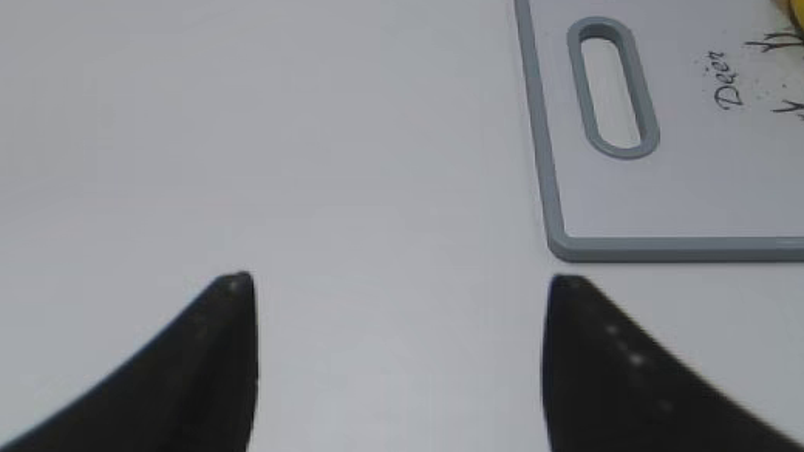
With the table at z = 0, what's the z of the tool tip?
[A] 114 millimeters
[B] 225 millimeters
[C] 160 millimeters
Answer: B
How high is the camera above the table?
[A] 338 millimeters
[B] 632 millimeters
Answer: A
